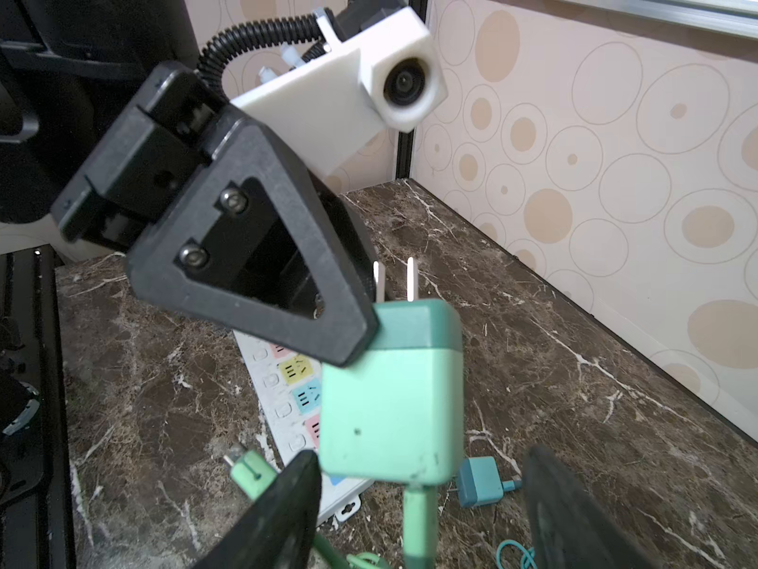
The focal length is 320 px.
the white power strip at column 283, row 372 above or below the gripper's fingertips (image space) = above
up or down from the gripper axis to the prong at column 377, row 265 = up
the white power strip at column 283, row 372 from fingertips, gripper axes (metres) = left by 0.178, down by 0.185 and forward by 0.247
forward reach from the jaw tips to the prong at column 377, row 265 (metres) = 0.059
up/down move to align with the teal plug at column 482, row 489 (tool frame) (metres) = down by 0.252
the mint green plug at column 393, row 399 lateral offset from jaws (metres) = left by 0.009
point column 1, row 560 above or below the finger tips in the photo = below
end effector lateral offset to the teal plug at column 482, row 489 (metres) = right by 0.063
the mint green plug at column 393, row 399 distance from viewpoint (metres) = 0.088
